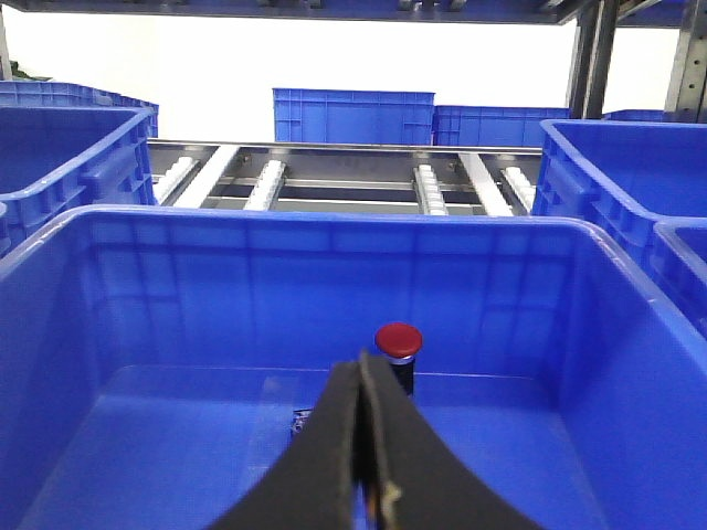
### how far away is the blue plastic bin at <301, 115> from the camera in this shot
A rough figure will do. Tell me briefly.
Looks like 1.43 metres.

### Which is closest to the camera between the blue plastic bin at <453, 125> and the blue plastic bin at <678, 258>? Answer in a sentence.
That's the blue plastic bin at <678, 258>.

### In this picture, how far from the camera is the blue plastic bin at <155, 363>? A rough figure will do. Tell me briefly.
Depth: 0.51 metres.

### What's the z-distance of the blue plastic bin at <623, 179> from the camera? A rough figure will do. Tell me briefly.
Depth: 0.75 metres.

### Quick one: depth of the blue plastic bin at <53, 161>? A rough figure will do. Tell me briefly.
Depth: 0.76 metres.

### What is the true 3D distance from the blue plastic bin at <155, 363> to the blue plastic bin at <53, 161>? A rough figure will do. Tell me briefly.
About 0.41 metres.

